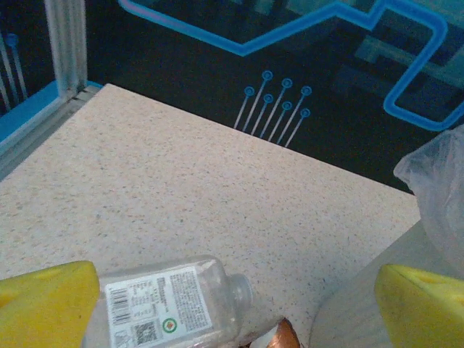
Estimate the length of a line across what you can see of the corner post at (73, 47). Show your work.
True size ≈ 5.4 cm
Endpoints: (52, 50), (85, 46)
Size in the image = √((85 − 52)² + (50 − 46)²) = 33 px
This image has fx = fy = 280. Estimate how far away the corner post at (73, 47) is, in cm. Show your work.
Depth = focal length × true size / size in the image = 280 × 5.4 / 33 = 45.8 cm
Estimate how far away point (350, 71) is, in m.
0.460
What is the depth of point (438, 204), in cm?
18.1
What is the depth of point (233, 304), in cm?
27.5
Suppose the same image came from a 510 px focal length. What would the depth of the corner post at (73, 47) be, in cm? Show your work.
Depth = focal length × true size / size in the image = 510 × 5.4 / 33 = 83.5 cm
